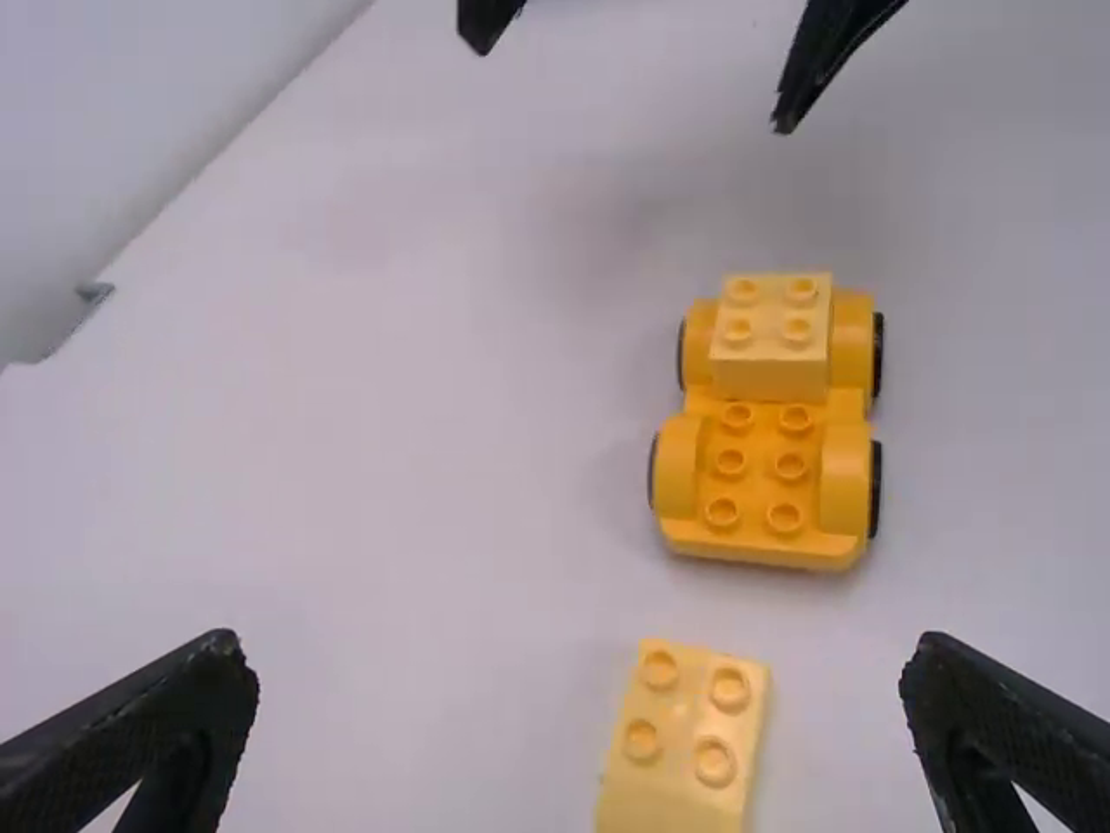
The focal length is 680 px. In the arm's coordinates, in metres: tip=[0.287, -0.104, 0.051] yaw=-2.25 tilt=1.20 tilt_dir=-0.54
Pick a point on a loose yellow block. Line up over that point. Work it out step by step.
Loose yellow block: at (680, 738)
Where the gripper would land: (685, 787)
Error right in the picture ≈ 0.000 m
Error up in the picture ≈ 0.011 m
Picture right, in the arm's axes = (cos(yaw), sin(yaw)) = (cos(-2.25), sin(-2.25)) = (-0.628, -0.778)
Picture up, in the arm's axes = (-sin(yaw), cos(yaw)) = (0.778, -0.628)
Move = error right × picture right + error up × picture up = 0.000 × (-0.628, -0.778) + 0.011 × (0.778, -0.628) = (0.009, -0.007) m
New position = tip + move = (0.287, -0.104) + (0.009, -0.007) = (0.296, -0.111) m
Length of the move = √(0.009² + (-0.007)²) = 0.011 m
Lined up before moving (within 0.02 m)? 0.011 < 0.02, so yes
